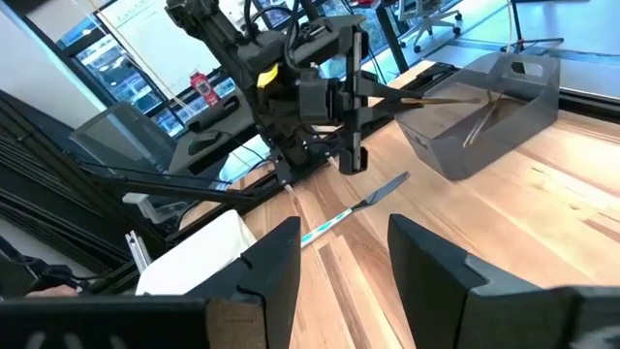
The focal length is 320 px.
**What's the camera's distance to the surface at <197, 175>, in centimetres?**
Depth: 101.6 centimetres.

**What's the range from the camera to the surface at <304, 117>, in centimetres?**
Around 37.6 centimetres.

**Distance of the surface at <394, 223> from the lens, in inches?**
About 3.9 inches.

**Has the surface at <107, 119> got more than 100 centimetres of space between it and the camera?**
yes

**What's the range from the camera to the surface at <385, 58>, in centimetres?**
The camera is 310.2 centimetres from the surface at <385, 58>.

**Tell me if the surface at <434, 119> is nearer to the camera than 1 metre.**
yes

